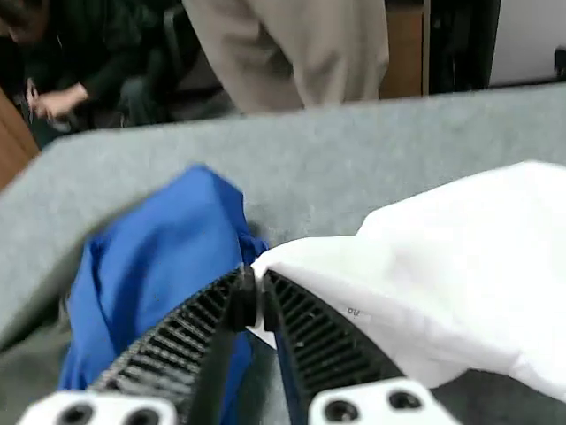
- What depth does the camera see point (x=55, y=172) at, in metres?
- I'd estimate 0.593 metres.
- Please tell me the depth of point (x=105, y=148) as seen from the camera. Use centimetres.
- Estimated at 59.5 centimetres.
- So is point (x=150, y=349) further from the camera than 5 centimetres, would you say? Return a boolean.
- true
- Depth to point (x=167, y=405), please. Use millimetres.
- Depth: 72 millimetres.
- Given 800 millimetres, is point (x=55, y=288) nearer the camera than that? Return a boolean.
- true
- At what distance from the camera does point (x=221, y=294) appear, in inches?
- Estimated at 4.6 inches.
